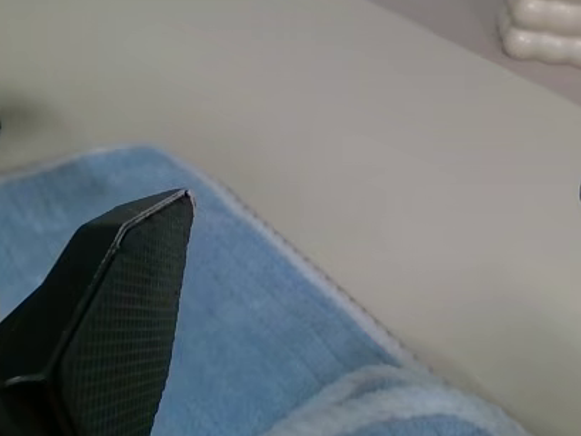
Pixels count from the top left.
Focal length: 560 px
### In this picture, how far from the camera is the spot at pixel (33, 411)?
Roughly 6.0 cm from the viewpoint.

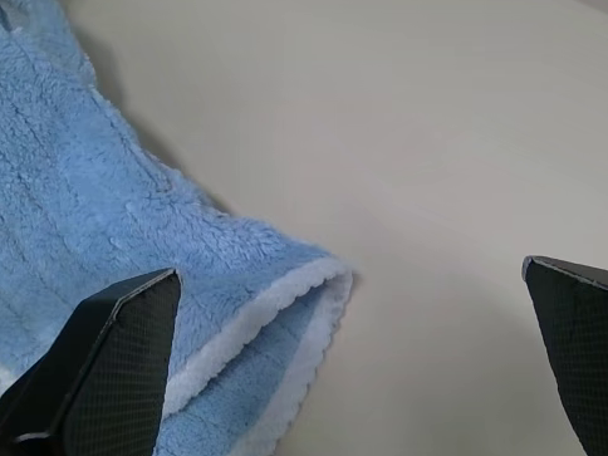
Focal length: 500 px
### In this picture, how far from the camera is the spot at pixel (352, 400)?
Roughly 14.7 cm from the viewpoint.

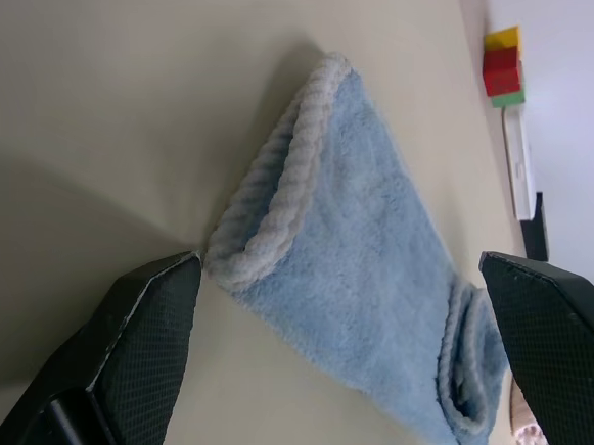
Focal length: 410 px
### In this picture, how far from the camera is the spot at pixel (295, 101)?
Roughly 11.5 cm from the viewpoint.

